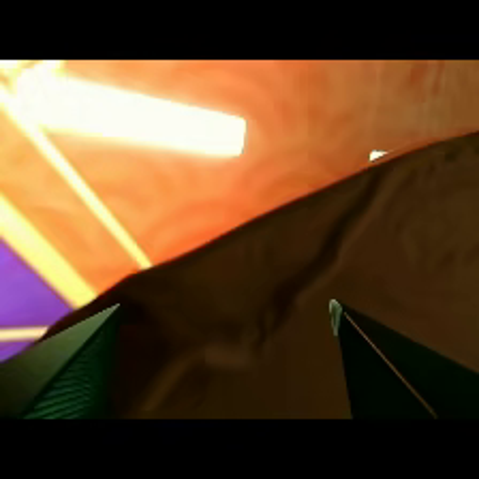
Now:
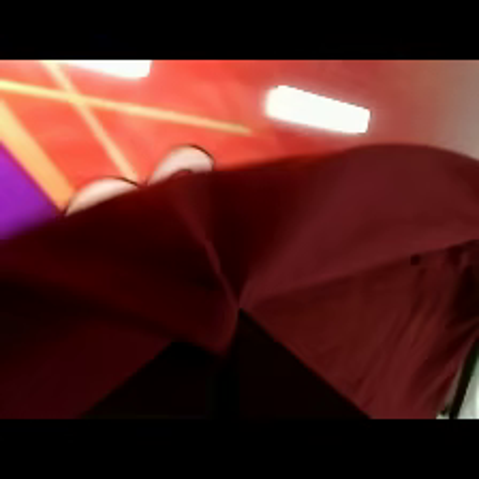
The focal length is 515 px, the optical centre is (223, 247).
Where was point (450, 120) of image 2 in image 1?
out of view
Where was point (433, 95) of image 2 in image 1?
out of view
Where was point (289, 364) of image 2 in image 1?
on the gripper
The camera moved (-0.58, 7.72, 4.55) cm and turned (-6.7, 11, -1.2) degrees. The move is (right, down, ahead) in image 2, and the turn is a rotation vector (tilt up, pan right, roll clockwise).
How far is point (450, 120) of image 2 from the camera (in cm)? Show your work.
Match in image 1: out of view, so can't triangulate
Estimated depth: about 54.4 cm
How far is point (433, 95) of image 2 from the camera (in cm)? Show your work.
Match in image 1: out of view, so can't triangulate
Estimated depth: about 50.8 cm
